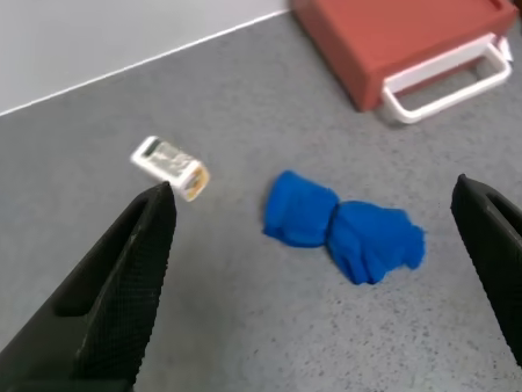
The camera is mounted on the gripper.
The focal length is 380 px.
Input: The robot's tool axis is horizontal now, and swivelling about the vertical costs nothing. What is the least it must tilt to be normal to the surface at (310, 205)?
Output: 88°
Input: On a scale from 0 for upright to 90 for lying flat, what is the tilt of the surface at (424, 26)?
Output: 86°
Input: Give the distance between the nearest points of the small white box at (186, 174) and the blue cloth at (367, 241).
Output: 84 millimetres
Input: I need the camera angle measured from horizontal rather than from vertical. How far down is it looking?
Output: 65°
